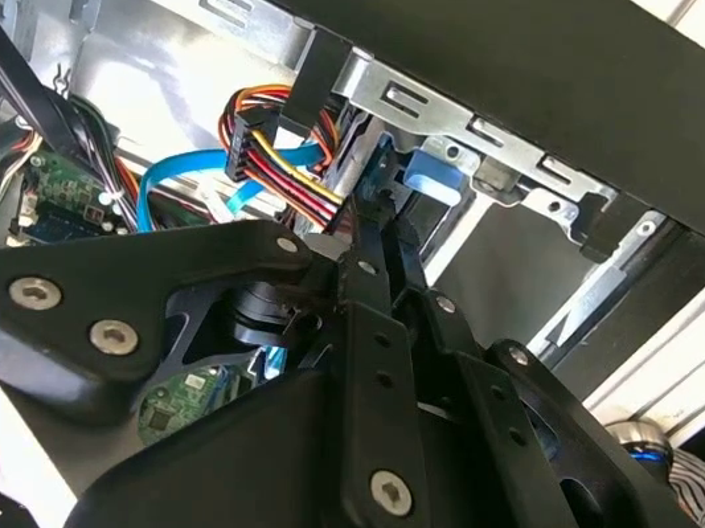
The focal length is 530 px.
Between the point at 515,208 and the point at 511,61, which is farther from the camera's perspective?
the point at 515,208

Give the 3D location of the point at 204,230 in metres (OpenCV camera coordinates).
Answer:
(-0.030, -0.007, 0.105)

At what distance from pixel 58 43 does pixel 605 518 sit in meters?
0.26

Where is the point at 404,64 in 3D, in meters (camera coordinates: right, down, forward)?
(0.012, -0.047, 0.123)

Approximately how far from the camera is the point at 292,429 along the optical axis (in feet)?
0.25

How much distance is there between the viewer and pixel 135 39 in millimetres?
282

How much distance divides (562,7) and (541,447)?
9.4cm

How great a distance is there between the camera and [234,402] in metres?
0.08

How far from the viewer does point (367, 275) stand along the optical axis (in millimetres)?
122

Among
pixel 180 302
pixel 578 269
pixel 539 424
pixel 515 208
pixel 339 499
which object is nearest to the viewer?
pixel 339 499

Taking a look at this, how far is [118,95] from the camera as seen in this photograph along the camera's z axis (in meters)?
0.30

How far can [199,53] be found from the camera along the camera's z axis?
0.29 meters

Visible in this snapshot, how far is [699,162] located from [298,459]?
12.7cm

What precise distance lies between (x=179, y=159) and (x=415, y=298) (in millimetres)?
99

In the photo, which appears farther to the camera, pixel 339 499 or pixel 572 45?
pixel 572 45

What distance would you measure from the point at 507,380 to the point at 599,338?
0.08 metres

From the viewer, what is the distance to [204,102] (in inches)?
11.86

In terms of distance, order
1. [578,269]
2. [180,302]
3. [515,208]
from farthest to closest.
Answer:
[515,208] > [578,269] > [180,302]

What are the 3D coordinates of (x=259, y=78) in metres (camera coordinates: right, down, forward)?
(-0.053, -0.105, 0.295)

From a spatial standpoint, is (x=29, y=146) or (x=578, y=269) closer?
(x=578, y=269)

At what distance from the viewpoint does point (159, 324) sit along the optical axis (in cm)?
7.9

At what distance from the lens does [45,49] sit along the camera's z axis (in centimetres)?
22.8

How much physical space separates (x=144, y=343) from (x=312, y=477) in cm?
3.1
